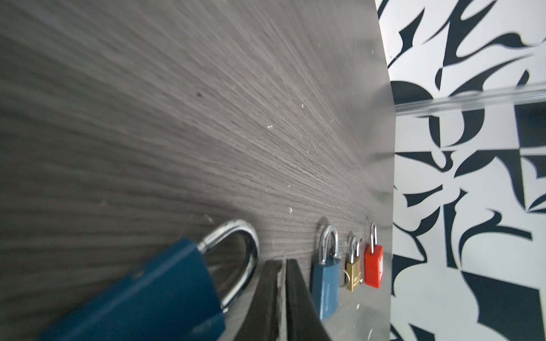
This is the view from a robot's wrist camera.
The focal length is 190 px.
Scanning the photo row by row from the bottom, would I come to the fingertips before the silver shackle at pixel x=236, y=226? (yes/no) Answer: yes
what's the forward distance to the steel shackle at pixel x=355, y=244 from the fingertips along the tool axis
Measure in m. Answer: about 0.108m
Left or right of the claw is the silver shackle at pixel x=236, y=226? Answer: left
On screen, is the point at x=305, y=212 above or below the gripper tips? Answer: above
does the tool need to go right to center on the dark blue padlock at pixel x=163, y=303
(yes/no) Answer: no
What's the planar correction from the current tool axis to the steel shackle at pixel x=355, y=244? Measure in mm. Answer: right: 97mm; down: 104mm
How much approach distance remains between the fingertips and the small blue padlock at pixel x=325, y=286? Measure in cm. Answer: about 2.8cm
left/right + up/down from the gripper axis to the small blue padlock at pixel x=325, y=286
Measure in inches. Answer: right: 1.4in; down: 2.1in
